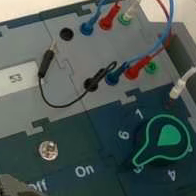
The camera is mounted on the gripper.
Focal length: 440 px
The depth of point (192, 120) is 45.4 centimeters.
Point (4, 148) appears at a camera distance of 36.5 centimeters.
The range from the camera to point (107, 8) is 46.8 centimeters.
Taking depth into account, point (58, 132) and point (107, 8) are 15.0 centimeters apart.
